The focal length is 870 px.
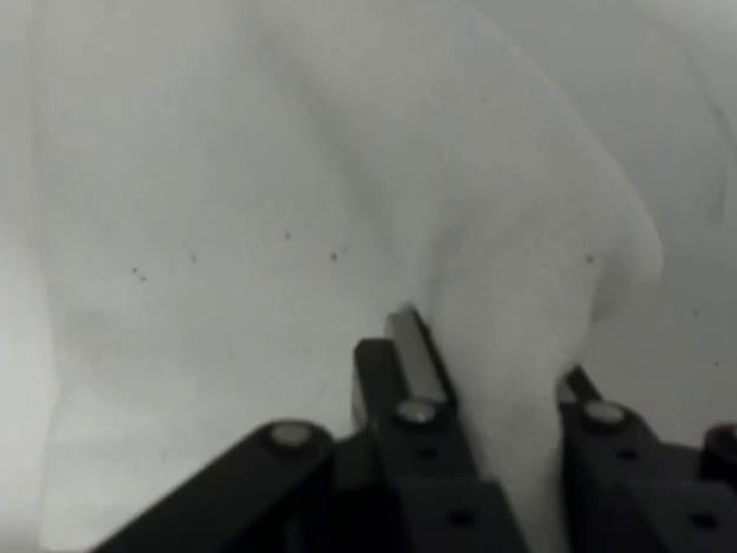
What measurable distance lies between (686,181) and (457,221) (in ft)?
0.305

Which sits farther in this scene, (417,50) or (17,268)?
(17,268)

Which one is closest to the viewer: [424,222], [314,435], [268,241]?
[314,435]

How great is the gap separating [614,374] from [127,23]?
0.499 ft

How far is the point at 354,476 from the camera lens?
12.2cm

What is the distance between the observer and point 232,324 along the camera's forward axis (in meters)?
0.218

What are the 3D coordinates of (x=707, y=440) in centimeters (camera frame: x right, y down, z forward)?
(5.0, 2.4, 13.5)

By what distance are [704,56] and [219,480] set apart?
168 mm

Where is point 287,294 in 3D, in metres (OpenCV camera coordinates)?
(-0.020, 0.005, 0.213)

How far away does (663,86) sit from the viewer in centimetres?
22.1

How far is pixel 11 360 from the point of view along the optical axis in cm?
22.9

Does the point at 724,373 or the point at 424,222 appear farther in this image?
the point at 724,373

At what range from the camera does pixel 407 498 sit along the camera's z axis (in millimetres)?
102

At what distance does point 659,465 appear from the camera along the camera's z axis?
0.401 ft

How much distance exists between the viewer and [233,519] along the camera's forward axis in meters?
0.103

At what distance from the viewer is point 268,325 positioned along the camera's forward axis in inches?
8.51

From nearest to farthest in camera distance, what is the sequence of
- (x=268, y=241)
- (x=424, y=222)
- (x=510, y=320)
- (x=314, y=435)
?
1. (x=314, y=435)
2. (x=510, y=320)
3. (x=424, y=222)
4. (x=268, y=241)

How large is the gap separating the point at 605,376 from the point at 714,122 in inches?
2.70

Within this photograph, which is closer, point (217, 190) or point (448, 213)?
point (448, 213)

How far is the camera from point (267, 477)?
11.2cm

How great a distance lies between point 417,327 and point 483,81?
0.153 feet

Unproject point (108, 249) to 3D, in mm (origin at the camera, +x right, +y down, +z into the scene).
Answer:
(-67, -7, 220)
